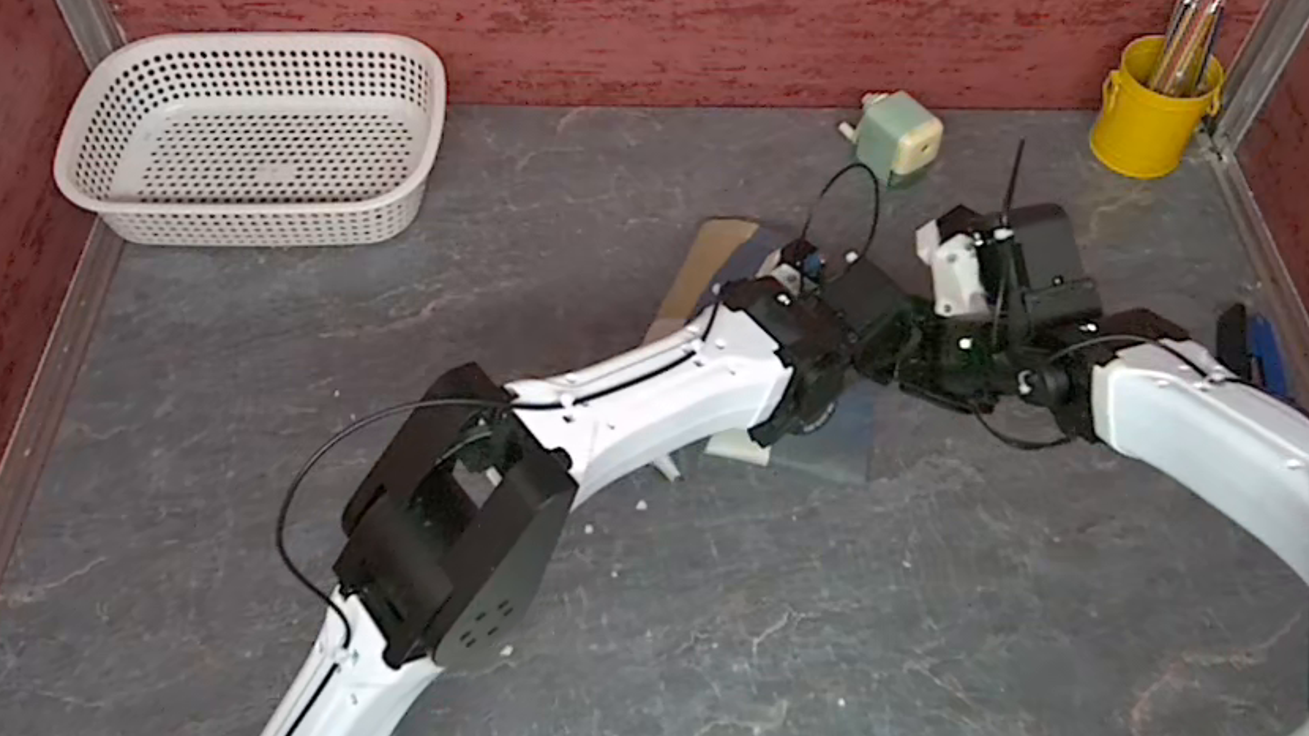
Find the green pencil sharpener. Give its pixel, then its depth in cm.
(894, 138), 112.6 cm
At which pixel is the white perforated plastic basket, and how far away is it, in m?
(311, 133), 1.211 m
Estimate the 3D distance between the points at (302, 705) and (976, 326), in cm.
49.2
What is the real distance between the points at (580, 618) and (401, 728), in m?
0.15
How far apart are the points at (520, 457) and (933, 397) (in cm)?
38.0
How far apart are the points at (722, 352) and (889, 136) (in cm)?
53.8
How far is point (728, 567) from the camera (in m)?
0.92
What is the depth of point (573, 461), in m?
0.56
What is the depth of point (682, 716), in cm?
84.5
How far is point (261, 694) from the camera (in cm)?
85.0
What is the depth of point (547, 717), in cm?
84.5
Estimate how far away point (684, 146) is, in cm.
121.3
